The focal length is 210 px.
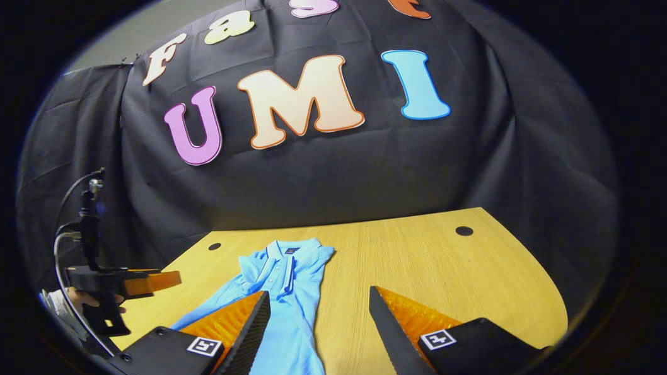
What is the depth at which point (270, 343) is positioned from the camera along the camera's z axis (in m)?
0.22

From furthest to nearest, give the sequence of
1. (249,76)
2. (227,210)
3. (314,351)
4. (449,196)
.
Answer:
(227,210) > (449,196) > (249,76) > (314,351)

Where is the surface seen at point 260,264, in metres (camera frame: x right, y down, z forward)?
(-0.187, 0.224, 0.461)

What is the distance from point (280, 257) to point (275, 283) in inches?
4.82

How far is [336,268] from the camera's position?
16.68 inches

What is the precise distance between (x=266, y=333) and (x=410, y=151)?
2.056 ft

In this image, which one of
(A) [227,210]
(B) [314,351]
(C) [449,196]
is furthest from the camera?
(A) [227,210]

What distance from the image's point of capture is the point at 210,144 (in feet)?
1.92

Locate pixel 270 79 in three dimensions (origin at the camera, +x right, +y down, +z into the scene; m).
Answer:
(-0.187, -0.394, 0.531)

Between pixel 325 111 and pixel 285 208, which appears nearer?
pixel 325 111

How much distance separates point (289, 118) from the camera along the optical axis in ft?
1.87

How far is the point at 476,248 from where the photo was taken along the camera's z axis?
1.219 ft

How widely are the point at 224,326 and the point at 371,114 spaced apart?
0.61m

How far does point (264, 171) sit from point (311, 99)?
0.980ft

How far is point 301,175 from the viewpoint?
0.62m

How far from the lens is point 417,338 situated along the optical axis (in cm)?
6.6

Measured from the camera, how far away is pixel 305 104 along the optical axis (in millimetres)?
554

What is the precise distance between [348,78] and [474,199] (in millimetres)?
625

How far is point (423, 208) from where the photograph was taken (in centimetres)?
62.4

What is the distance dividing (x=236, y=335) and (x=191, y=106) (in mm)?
782

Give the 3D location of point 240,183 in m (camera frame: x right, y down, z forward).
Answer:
(-0.322, -0.020, 0.648)

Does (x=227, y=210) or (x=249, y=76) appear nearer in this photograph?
(x=249, y=76)

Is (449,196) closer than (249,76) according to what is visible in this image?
No
